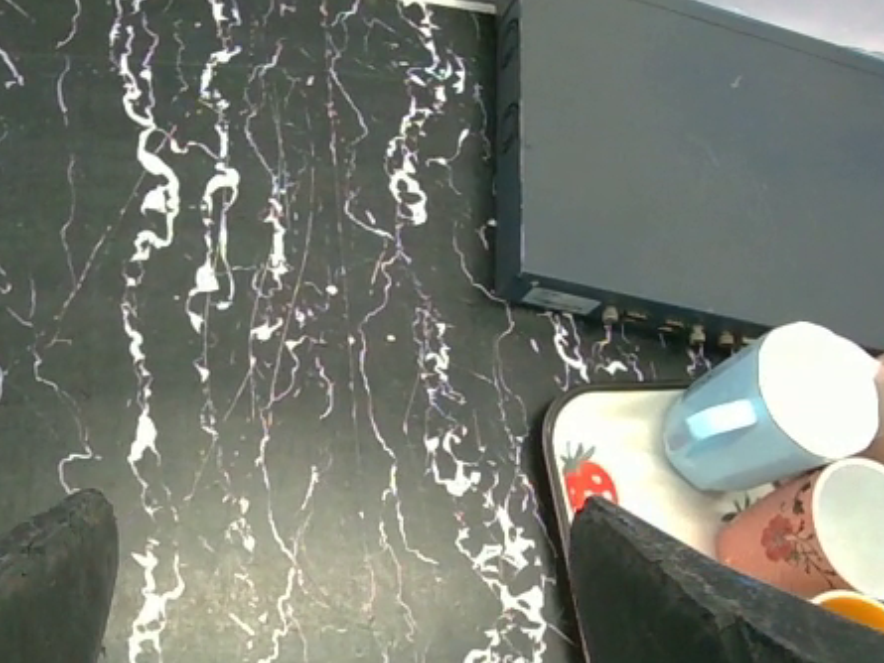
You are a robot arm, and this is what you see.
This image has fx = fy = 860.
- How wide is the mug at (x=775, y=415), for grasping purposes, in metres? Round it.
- about 0.08 metres
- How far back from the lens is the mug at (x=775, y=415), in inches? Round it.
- about 19 inches
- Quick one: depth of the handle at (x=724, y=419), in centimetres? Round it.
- about 50 centimetres
